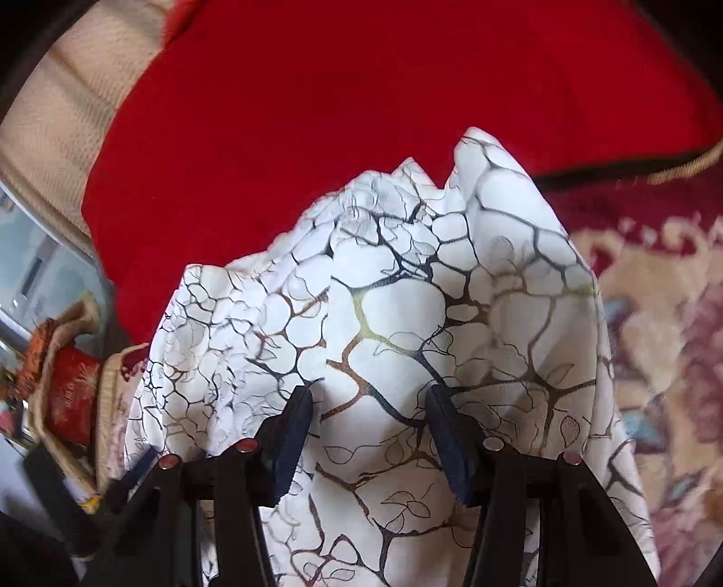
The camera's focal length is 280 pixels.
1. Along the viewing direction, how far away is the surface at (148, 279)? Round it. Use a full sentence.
The distance between the lens and the surface at (148, 279) is 17 in.
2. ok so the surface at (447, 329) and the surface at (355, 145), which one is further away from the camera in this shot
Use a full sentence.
Of the surface at (447, 329) and the surface at (355, 145), the more distant from the viewpoint is the surface at (355, 145).
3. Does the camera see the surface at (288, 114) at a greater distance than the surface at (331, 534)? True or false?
true
